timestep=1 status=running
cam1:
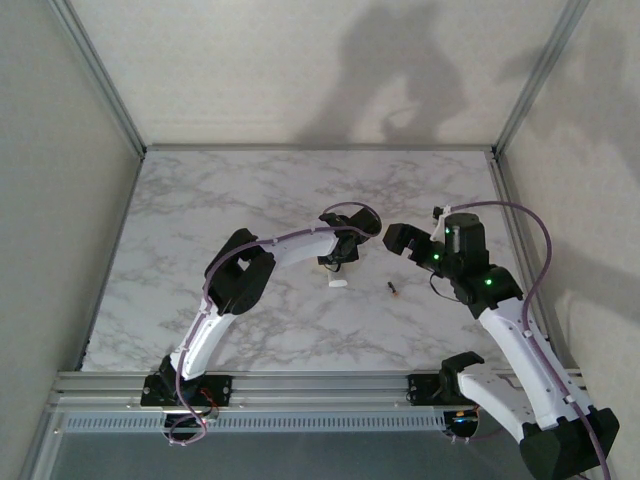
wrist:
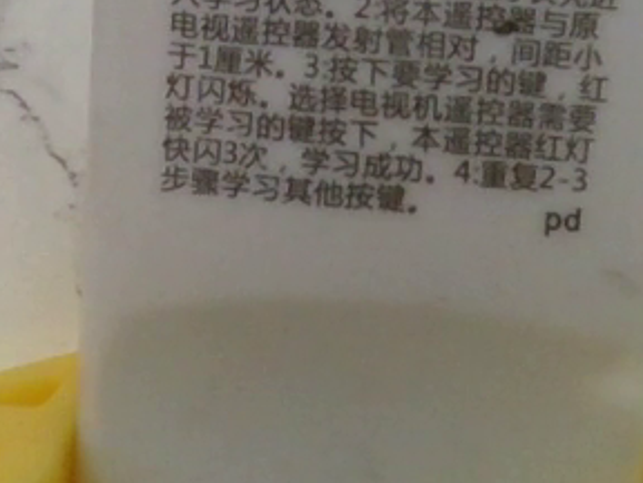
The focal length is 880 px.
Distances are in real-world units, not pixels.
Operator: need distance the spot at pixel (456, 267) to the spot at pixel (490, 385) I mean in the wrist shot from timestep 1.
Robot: The spot at pixel (490, 385) lies at a distance from the spot at pixel (456, 267) of about 1.0 centimetres.
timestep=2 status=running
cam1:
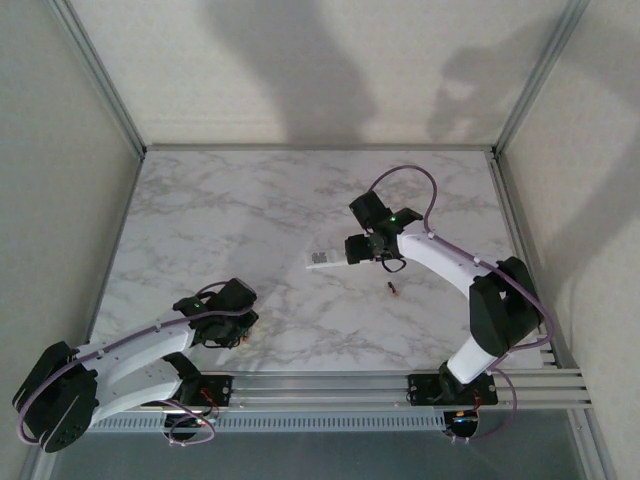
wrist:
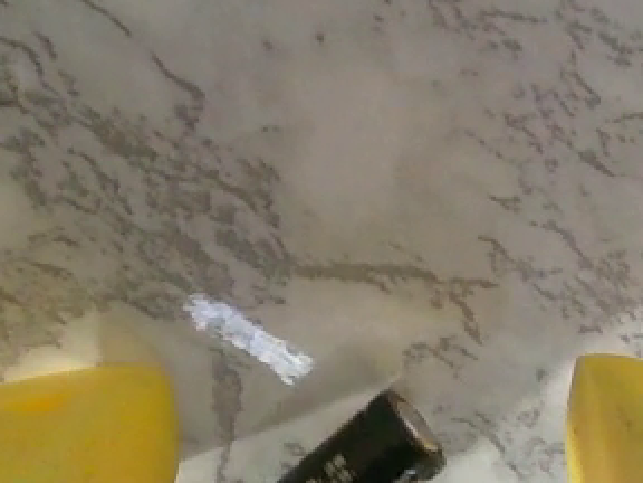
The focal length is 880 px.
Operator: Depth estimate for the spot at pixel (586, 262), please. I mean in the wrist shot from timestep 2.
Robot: The camera is separated from the spot at pixel (586, 262) by 9.8 centimetres.
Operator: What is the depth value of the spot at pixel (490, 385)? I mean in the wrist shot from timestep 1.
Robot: The depth of the spot at pixel (490, 385) is 6.9 centimetres.
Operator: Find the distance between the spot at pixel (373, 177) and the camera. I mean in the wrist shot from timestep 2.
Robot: The camera sees the spot at pixel (373, 177) at a depth of 8.5 centimetres.
